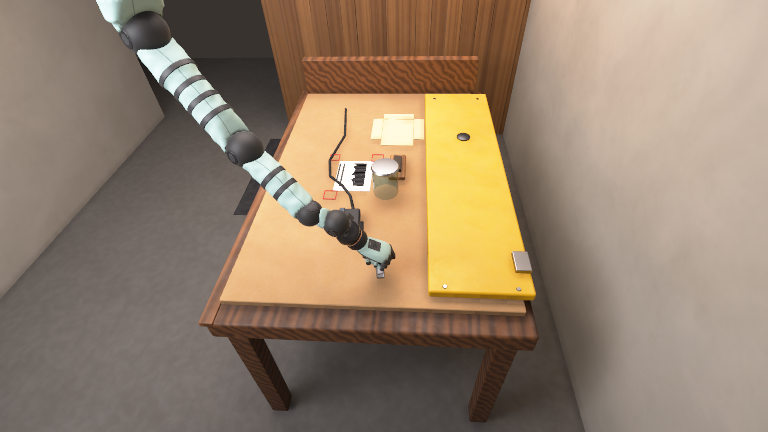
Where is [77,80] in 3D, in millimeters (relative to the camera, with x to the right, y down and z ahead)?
(-2056, -909, 2616)

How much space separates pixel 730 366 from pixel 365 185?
47.40 inches

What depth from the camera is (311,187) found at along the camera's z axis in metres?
1.593

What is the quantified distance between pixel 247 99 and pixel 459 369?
312.9 centimetres

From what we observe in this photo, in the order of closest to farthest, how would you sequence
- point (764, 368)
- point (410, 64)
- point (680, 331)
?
point (764, 368)
point (680, 331)
point (410, 64)

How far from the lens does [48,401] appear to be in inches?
68.70

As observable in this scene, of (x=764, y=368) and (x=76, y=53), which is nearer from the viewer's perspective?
(x=764, y=368)

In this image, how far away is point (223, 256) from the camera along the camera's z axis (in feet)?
7.623

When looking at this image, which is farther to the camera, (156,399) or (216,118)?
(156,399)

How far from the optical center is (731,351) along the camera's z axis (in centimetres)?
88.0

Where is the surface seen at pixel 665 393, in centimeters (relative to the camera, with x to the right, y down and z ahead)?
(79.5, 50.1, 110.1)

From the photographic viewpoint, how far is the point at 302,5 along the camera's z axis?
2.581m

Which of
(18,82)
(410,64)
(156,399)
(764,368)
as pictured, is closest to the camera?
(764,368)

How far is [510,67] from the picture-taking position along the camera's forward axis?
2778 millimetres

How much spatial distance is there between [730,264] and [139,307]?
2444mm

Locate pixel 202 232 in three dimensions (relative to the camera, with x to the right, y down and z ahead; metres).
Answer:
(-1.151, 0.105, 2.472)

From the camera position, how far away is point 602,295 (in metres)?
1.473

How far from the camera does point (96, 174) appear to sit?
279.2 centimetres

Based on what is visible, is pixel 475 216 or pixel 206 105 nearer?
pixel 206 105

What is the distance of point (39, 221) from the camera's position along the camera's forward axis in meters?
2.371

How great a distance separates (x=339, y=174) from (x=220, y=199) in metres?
1.414

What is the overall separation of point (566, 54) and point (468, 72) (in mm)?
467

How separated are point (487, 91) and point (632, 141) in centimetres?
175.8
